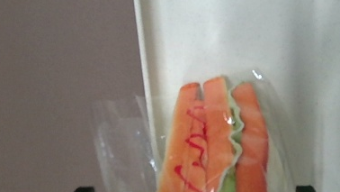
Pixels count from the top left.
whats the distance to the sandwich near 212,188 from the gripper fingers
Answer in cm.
2.0 centimeters

